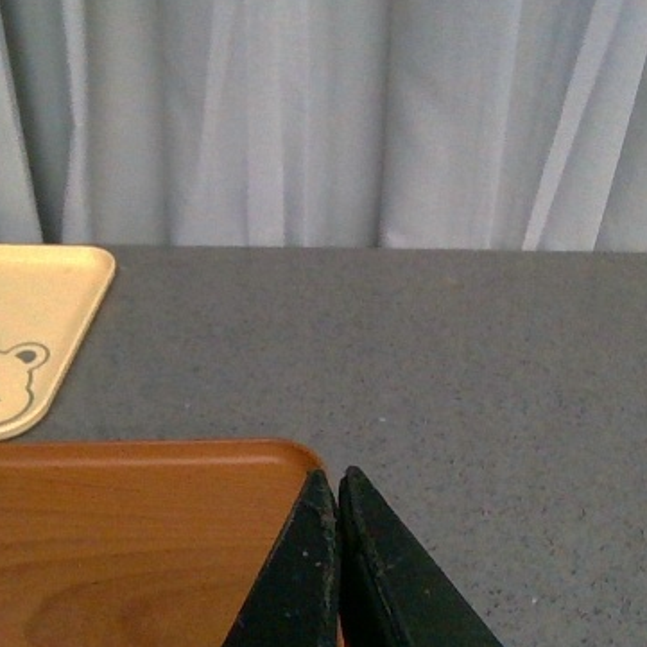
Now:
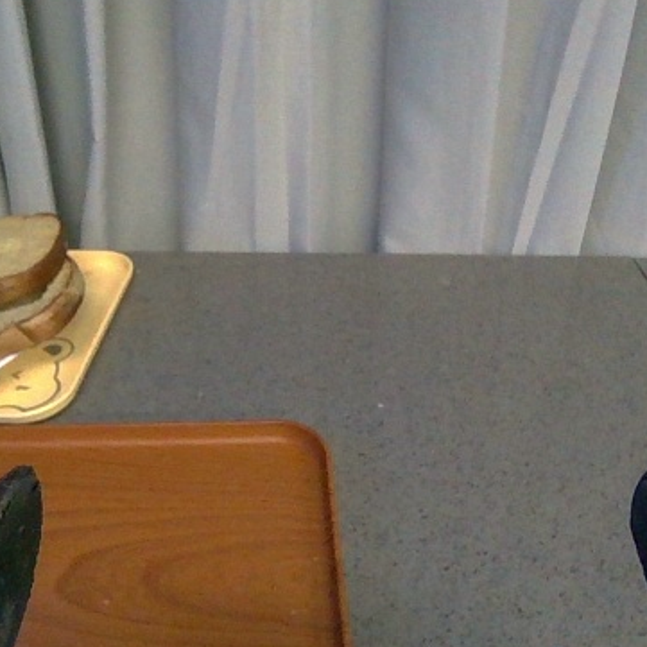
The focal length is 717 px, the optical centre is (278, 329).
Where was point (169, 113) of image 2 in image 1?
[155, 99]
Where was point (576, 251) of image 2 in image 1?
[590, 247]
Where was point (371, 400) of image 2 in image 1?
[373, 414]
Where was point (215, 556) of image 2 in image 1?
[201, 595]
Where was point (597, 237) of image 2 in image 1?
[613, 231]
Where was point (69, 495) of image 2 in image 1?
[41, 523]
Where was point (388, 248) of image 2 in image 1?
[390, 242]
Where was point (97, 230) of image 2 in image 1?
[80, 221]
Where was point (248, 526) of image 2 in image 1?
[237, 559]
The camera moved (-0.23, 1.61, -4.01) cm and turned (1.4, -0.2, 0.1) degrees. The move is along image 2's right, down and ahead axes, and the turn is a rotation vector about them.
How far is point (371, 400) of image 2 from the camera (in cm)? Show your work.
In image 1: (373, 414)
Lens distortion: small
Corrected for the turn = (373, 414) rotated by (-1.4, 0.2, -0.1) degrees = (376, 432)
Disparity in y = 432 - 400 = 32 px
Pixels from centre = 432 - 329 = 103 px
Depth = (focal length * move down - pixels from centre * move ahead) / disparity = (717 * 1.61 - 103 * (-4.01)) / 32 = (1154.37 - (-413.03)) / 32 = 1567.4 / 32 = 49.0 cm
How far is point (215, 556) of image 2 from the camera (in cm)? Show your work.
In image 1: (201, 595)
Lens distortion: small
Corrected for the turn = (201, 595) rotated by (-1.4, 0.2, -0.1) degrees = (203, 615)
Disparity in y = 615 - 556 = 59 px
Pixels from centre = 615 - 329 = 286 px
Depth = (focal length * move down - pixels from centre * move ahead) / disparity = (717 * 1.61 - 286 * (-4.01)) / 59 = (1154.37 - (-1146.86)) / 59 = 2301.23 / 59 = 39.0 cm
